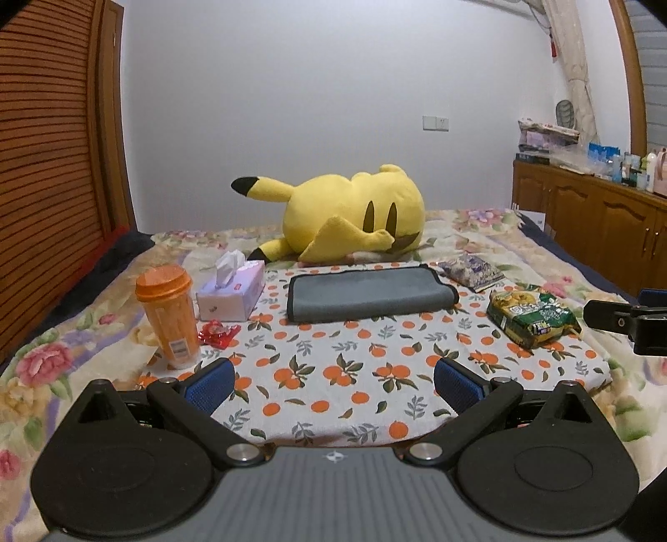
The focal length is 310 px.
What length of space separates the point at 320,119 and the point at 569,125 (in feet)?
5.640

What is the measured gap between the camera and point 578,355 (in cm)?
37.1

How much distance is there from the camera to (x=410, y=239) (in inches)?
31.94

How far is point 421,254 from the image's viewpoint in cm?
84.6

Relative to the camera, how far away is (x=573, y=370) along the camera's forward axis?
34.8 centimetres

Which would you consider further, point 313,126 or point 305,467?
point 313,126

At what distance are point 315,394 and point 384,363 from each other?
107 millimetres

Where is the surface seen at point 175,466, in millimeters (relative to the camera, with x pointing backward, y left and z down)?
(-50, 33, 36)

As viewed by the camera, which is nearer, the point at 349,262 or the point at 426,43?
the point at 349,262

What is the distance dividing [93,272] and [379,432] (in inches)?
32.19

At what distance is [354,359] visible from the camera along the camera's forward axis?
0.424 metres

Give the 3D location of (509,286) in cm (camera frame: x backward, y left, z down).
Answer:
(-60.4, -37.7, -0.6)

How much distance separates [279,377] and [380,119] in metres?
1.721

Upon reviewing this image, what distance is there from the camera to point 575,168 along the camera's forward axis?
1204 mm

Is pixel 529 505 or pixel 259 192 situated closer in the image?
pixel 529 505

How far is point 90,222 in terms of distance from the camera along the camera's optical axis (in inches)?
28.27

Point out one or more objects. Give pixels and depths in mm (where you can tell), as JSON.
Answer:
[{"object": "green snack bag", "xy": [534, 319], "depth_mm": 414}, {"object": "yellow plush", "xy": [346, 215]}, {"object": "purple packet", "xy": [471, 271], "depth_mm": 616}, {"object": "orange tumbler", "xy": [169, 317], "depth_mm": 364}, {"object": "orange-print cloth", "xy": [334, 367], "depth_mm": 408}]

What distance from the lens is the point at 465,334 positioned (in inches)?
18.12
